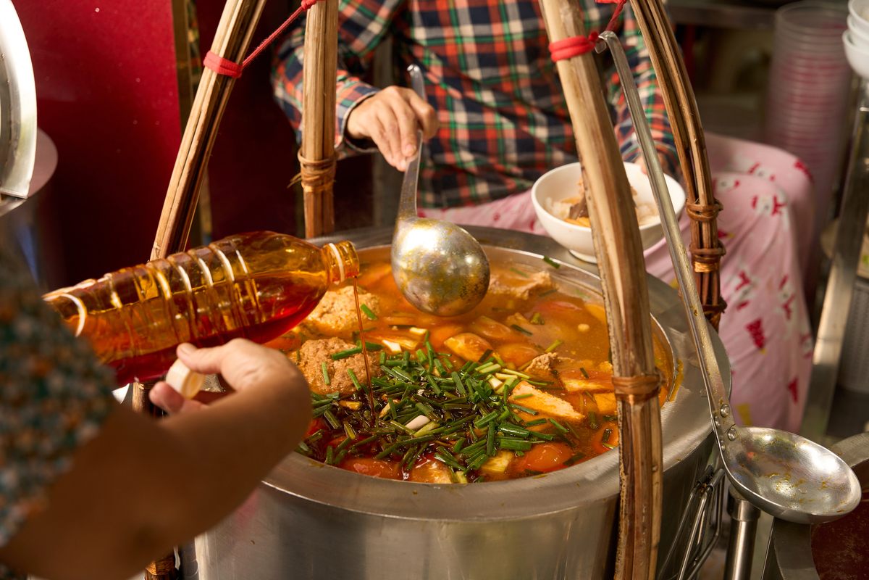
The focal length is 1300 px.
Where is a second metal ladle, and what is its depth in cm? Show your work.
Pixel: (742, 449)
Edges: (599, 38), (804, 522)
Size in the image = √((804 - 599)² + (522 - 38)²) = 526 px
Real size ≈ 38.9 cm
Depth = focal length · real size / size in the image = 1300 · 38.9 / 526 = 96.1 cm
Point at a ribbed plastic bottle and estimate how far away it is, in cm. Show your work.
Pixel: (203, 299)
Edges: (72, 330), (356, 260)
Size in the image = √((356 - 72)² + (330 - 260)²) = 292 px
Real size ≈ 20.7 cm
Depth = focal length · real size / size in the image = 1300 · 20.7 / 292 = 92.2 cm
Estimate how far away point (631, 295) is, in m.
0.833
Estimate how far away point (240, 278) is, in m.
0.929
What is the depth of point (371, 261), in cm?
117.9
